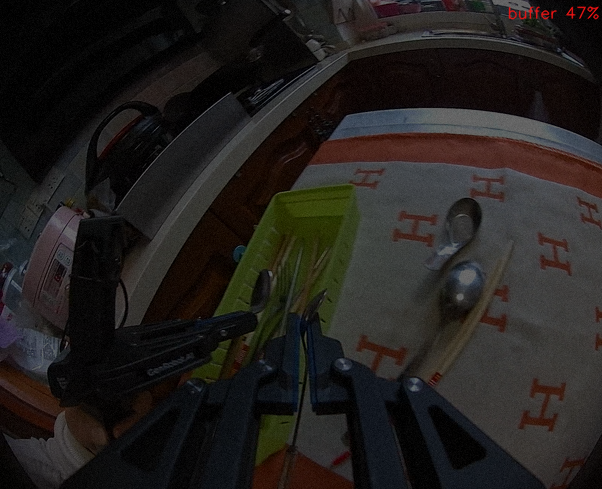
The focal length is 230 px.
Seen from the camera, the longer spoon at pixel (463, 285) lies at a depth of 0.166 m.
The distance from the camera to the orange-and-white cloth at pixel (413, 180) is 0.265 m.
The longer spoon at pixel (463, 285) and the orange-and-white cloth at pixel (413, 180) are 0.161 m apart.
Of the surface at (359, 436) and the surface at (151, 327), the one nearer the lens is the surface at (359, 436).
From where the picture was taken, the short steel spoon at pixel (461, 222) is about 0.200 m away.
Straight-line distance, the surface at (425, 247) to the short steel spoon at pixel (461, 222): 0.051 m.
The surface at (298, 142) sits 0.547 m from the camera.
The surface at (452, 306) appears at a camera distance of 0.164 m.
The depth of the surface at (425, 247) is 0.214 m.
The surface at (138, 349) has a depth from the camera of 0.106 m.
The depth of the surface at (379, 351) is 0.184 m.
